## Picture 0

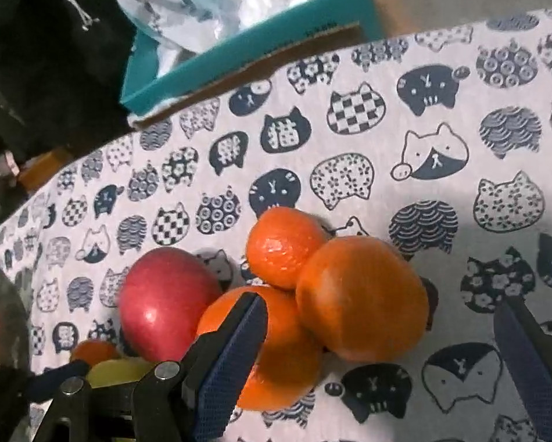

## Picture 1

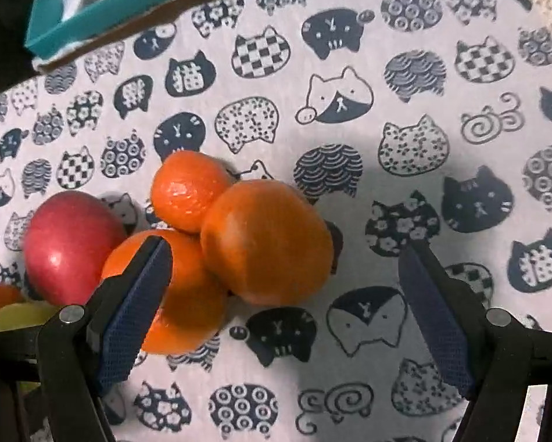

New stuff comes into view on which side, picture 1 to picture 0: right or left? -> Left
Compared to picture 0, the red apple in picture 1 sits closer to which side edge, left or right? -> Left
